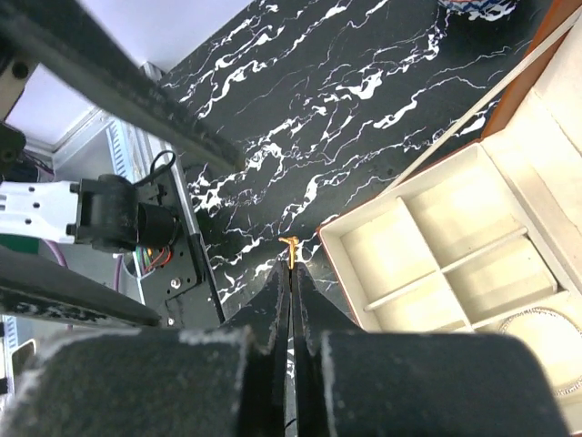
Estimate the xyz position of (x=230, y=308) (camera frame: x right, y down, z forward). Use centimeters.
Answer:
(-8.3, 11.2, 46.3)

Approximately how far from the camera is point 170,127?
3.92 inches

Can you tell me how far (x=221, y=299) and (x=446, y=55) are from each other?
0.398m

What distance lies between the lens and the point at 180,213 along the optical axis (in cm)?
51.6

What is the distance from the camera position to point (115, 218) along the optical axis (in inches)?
15.70

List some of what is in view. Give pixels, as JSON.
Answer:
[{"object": "tiny coppery ring", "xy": [290, 247]}]

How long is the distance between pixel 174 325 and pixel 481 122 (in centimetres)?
45.5

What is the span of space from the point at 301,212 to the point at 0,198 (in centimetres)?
31.3

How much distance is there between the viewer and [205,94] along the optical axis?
545mm

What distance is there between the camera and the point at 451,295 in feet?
1.028

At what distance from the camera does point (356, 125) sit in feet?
1.389

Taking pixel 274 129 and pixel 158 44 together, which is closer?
pixel 274 129

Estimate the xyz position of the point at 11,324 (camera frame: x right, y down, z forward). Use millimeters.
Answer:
(-551, 198, 685)

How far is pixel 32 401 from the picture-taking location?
0.030m

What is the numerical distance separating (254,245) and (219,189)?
0.101 metres

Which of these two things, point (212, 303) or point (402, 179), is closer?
point (402, 179)

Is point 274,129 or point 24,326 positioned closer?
point 274,129

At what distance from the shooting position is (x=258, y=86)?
500 mm
